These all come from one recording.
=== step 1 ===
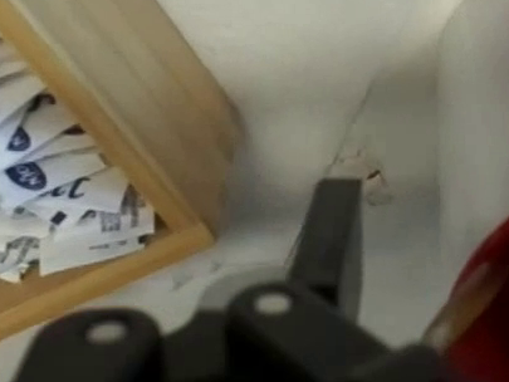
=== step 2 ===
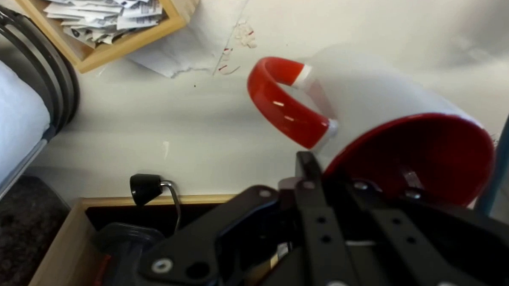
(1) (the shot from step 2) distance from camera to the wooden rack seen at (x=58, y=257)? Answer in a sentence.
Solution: The range from the camera to the wooden rack seen at (x=58, y=257) is 0.353 meters.
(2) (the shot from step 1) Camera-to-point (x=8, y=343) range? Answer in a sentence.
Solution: Relative to the camera, point (x=8, y=343) sits at a depth of 0.362 meters.
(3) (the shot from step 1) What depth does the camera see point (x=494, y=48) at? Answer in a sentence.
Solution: Along the camera's viewing axis, point (x=494, y=48) is 0.216 meters out.
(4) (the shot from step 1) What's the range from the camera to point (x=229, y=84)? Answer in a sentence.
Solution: Measured from the camera, point (x=229, y=84) is 0.286 meters away.
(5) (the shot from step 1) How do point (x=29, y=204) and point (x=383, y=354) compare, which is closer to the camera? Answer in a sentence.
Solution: Of point (x=29, y=204) and point (x=383, y=354), the shallower in depth is point (x=383, y=354).
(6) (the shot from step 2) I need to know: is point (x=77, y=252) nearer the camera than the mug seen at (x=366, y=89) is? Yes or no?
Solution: no
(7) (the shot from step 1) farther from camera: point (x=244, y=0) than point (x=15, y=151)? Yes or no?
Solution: yes
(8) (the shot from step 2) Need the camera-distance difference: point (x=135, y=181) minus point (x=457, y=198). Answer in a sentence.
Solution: The additional distance from the camera to point (x=135, y=181), beyond point (x=457, y=198), is 0.205 meters.
